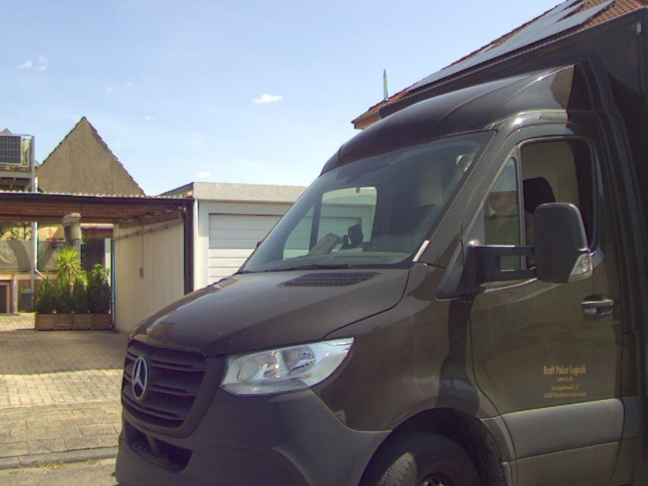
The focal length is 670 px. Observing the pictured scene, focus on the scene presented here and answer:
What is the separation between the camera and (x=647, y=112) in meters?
4.06

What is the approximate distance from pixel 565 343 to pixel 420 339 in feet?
2.81

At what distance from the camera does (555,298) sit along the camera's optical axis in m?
3.56

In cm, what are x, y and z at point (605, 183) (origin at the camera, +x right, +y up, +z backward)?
(153, 32, -402)

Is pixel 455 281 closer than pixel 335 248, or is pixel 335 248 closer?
pixel 455 281

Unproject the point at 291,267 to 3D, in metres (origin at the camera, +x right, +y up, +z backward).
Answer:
(-0.20, -0.14, -3.98)

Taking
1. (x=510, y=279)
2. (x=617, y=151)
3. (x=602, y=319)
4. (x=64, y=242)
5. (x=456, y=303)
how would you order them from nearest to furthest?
1. (x=456, y=303)
2. (x=510, y=279)
3. (x=602, y=319)
4. (x=617, y=151)
5. (x=64, y=242)

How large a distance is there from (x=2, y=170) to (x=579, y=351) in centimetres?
1723

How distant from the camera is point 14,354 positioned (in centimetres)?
947

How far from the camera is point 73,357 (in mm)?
9349

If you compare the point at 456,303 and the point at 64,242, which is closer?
the point at 456,303

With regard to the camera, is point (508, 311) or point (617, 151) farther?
point (617, 151)

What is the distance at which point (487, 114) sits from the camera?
12.6ft

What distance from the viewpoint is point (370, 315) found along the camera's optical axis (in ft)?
9.97

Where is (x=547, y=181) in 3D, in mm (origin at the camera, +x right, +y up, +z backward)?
(1343, 360, -4399)

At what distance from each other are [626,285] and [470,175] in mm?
2588

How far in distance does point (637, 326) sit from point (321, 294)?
183 centimetres

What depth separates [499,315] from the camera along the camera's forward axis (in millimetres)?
3365

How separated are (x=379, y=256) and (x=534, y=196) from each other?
99cm

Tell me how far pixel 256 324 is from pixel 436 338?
0.82m

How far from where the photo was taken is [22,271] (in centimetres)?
1760

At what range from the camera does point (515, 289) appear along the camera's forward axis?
3447 mm

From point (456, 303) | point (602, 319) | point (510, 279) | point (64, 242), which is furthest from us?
point (64, 242)
